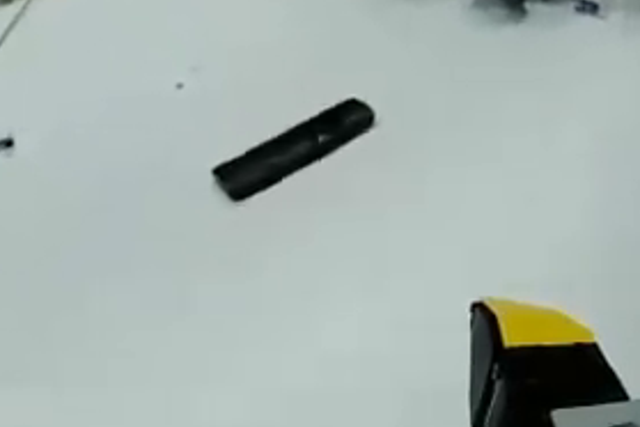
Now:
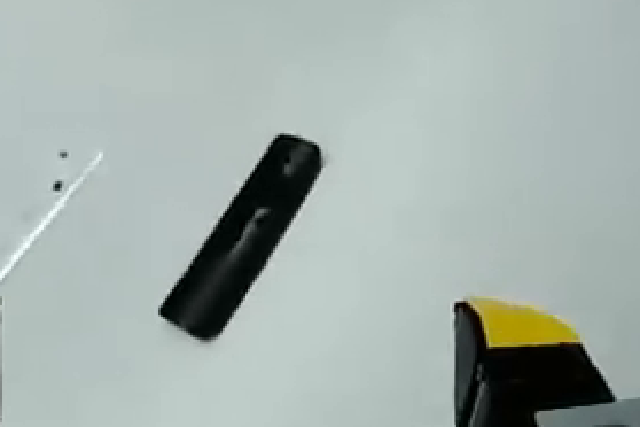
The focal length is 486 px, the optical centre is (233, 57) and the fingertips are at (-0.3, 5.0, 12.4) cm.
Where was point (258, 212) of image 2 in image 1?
[319, 137]
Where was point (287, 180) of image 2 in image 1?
[344, 125]
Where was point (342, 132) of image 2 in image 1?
[400, 115]
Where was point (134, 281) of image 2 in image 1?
[199, 148]
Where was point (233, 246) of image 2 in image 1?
[287, 151]
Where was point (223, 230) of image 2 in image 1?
[283, 139]
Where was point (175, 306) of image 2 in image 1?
[227, 171]
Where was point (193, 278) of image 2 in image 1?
[248, 159]
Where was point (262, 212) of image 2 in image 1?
[322, 138]
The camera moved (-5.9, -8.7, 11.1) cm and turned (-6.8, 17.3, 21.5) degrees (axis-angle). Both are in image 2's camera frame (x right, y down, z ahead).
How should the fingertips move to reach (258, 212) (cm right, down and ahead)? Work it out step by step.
Same point in image 1: (319, 137)
Lens distortion: small
Corrected for the turn = (319, 137) rotated by (6.8, -17.3, -21.5) degrees = (186, 70)
Disparity in y = 70 - 212 = -142 px
Pixels from centre = 70 - 57 = 13 px
Depth = (focal length × move down - pixels from centre × move ahead) / disparity = (486 × (-8.7) - 13 × 11.1) / (-142) = (-4228.2 - 144.3) / (-142) = -4372.5 / (-142) = 30.8 cm
Right of the camera ≈ 1.6 cm
Down from the camera ≈ 10.1 cm
From the fingertips = (right, down, depth) - fingertips = (1.6, 10.1, 30.8) - (-0.3, 5.0, 12.4) = (1.9, 5.1, 18.4) cm
Would closing now pinch that exact spot? no
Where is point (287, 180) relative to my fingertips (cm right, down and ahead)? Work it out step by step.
Same point in image 1: (344, 125)
Lens distortion: small
Corrected for the turn = (344, 125) rotated by (6.8, -17.3, -21.5) degrees = (204, 50)
Disparity in y = 50 - 180 = -130 px
Pixels from centre = 50 - 57 = -7 px
Depth = (focal length × move down - pixels from centre × move ahead) / disparity = (486 × (-8.7) - (-7) × 11.1) / (-130) = (-4228.2 - (-77.7)) / (-130) = -4150.5 / (-130) = 31.9 cm
Right of the camera = (x - centre x) × depth / focal length = (287 - 233) × 31.9 / 486 = 3.5 cm
Down from the camera = (y - centre y) × depth / focal length = (180 - 57) × 31.9 / 486 = 8.1 cm
From the fingertips = (right, down, depth) - fingertips = (3.5, 8.1, 31.9) - (-0.3, 5.0, 12.4) = (3.8, 3.1, 19.5) cm
Would closing now pinch that exact spot? no
